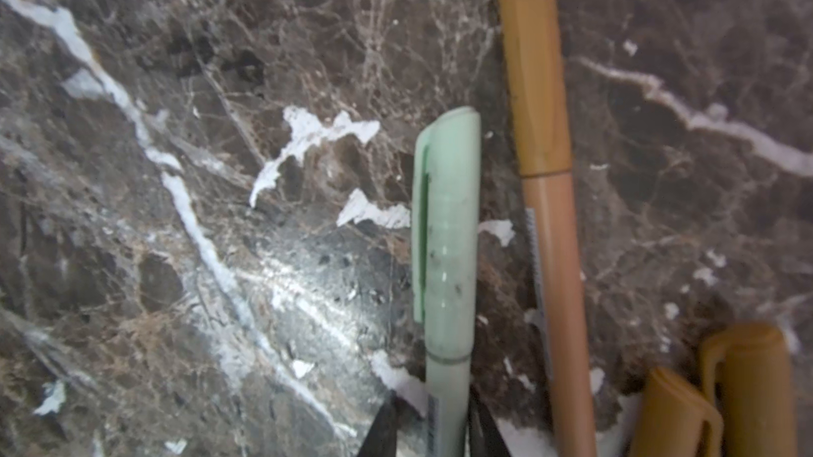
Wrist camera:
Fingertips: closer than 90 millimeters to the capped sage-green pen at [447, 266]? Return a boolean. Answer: True
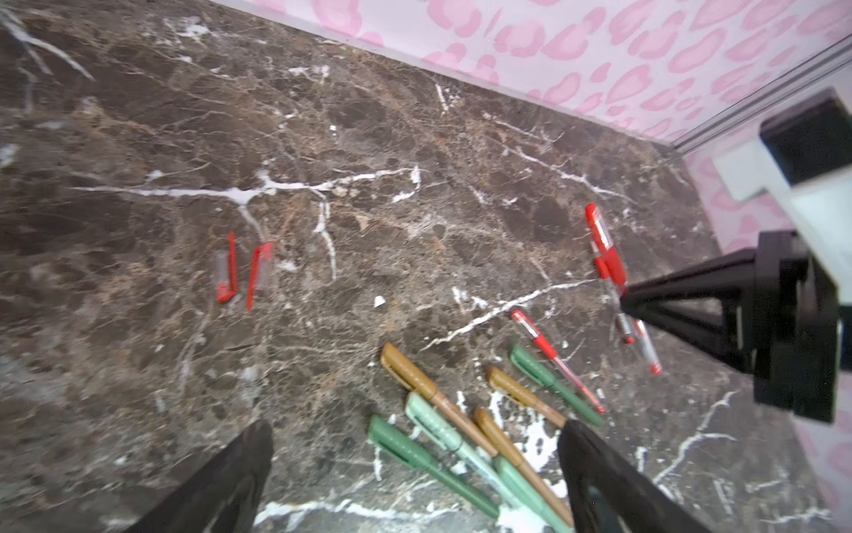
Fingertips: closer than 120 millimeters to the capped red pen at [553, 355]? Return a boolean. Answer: False
